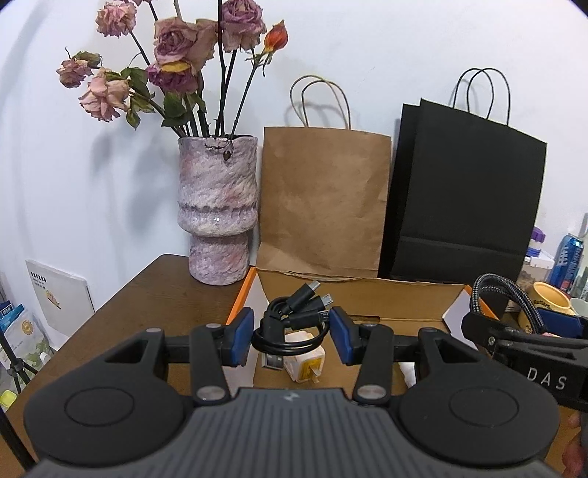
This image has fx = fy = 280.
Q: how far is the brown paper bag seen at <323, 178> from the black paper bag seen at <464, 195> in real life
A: 218 mm
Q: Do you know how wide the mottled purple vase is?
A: 125 mm
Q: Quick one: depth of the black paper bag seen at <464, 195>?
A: 340 mm
